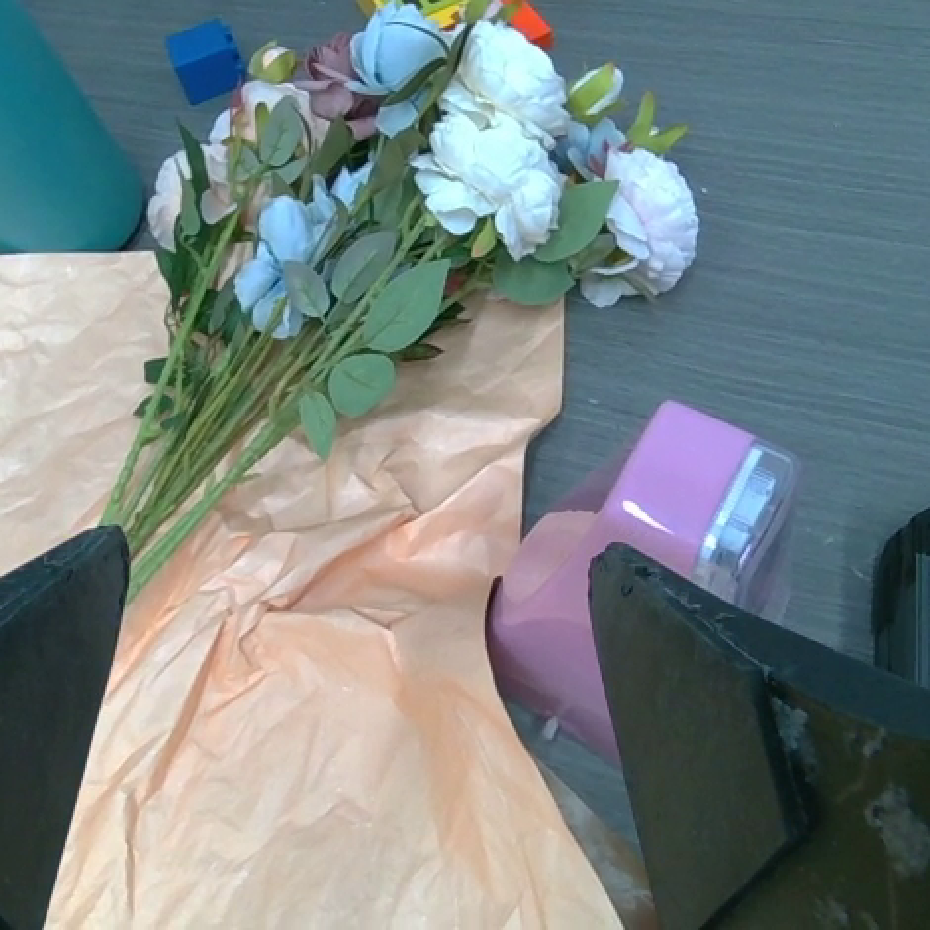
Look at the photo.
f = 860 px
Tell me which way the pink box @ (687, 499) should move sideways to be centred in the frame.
left
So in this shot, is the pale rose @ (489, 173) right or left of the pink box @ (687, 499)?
left
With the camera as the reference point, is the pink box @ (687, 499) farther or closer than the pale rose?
closer
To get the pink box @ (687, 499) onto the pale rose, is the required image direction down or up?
up
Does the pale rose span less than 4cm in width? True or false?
False
